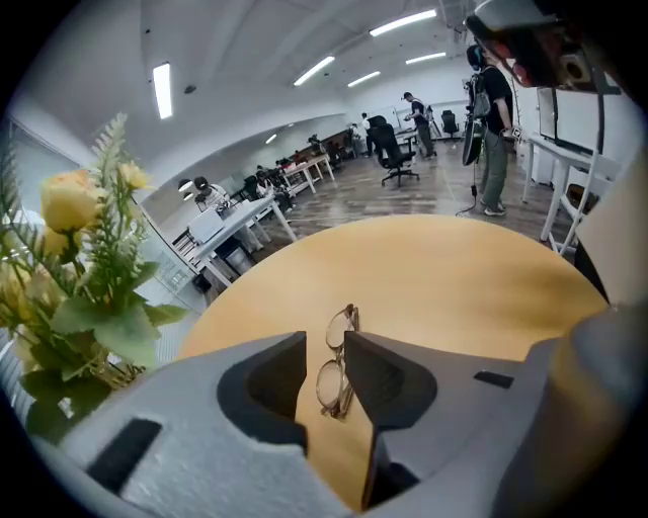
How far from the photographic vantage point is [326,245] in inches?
16.38

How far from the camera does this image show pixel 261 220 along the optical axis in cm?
406.4

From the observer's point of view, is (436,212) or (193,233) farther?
(436,212)

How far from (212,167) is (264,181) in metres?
2.733

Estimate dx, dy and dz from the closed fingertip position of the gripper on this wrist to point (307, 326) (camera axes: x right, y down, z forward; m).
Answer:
(-0.037, 0.069, 0.150)

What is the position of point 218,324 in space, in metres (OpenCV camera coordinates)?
(-0.293, 0.184, 0.357)

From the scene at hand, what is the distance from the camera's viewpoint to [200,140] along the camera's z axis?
244.2 cm

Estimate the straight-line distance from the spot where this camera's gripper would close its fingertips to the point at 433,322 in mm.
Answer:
168

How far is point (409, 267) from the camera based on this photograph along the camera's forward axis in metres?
0.260

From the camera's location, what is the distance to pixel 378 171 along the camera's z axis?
3.322 metres

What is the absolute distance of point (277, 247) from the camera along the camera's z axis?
234.7 centimetres

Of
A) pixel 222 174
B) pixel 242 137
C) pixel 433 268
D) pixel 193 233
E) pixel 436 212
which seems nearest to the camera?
pixel 433 268

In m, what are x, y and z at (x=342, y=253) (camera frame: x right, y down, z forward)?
(0.046, -0.012, 0.365)

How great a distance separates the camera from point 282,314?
0.302 meters

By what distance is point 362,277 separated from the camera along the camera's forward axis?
11.38 inches

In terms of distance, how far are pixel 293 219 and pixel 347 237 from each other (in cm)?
283.9

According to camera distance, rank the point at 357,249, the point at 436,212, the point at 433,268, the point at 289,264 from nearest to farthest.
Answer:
the point at 433,268 → the point at 357,249 → the point at 289,264 → the point at 436,212

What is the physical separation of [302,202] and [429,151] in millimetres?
3536

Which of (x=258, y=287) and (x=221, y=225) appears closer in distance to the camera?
(x=258, y=287)

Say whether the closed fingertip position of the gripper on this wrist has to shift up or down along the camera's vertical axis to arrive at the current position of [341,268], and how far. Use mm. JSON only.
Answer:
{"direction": "up", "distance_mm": 31}

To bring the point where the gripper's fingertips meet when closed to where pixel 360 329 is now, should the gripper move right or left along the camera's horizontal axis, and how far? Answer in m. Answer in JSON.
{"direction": "right", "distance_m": 0.050}

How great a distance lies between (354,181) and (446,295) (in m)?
3.699

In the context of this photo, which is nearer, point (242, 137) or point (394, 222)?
point (394, 222)

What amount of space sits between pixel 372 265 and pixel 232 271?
8.526 ft

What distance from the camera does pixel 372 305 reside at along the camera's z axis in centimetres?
24.2

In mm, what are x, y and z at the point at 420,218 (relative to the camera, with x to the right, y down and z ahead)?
(246, -103, 343)

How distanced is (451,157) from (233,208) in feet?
15.300
